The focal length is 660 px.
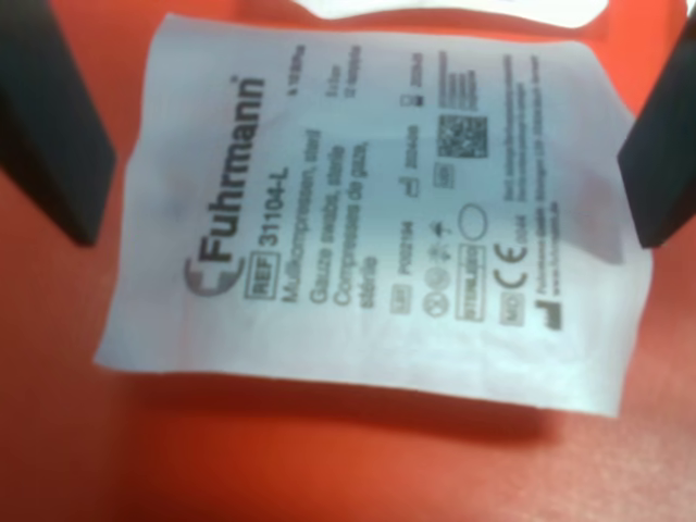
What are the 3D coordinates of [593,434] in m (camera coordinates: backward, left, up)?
(-0.120, -0.044, -0.032)

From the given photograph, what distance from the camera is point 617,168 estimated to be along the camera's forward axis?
11.1 cm

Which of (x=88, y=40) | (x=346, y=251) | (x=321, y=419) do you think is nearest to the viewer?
(x=346, y=251)

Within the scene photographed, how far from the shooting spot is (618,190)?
0.359 ft

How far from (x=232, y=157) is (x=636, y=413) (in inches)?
3.36

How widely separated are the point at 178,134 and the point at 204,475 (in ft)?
0.201

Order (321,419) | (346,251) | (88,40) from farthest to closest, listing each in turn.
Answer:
(88,40)
(321,419)
(346,251)

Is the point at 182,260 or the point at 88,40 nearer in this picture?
the point at 182,260

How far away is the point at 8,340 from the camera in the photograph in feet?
0.435

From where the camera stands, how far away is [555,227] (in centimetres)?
10.5

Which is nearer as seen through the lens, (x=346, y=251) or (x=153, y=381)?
(x=346, y=251)

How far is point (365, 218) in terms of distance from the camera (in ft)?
0.347

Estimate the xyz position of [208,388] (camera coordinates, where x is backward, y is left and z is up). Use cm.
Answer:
(-12.7, 2.7, -2.6)

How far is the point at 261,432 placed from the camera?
0.123 m

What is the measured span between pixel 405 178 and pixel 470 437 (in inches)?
1.93

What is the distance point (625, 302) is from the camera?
0.104 metres

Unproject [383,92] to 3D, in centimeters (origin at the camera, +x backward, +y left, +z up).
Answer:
(-11.7, -0.6, 2.8)

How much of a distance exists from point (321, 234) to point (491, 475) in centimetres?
5.3

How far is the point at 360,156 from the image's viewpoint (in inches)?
4.36

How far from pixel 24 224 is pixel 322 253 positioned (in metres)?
0.076

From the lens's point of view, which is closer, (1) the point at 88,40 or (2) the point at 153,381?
(2) the point at 153,381

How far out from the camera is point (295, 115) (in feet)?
0.377
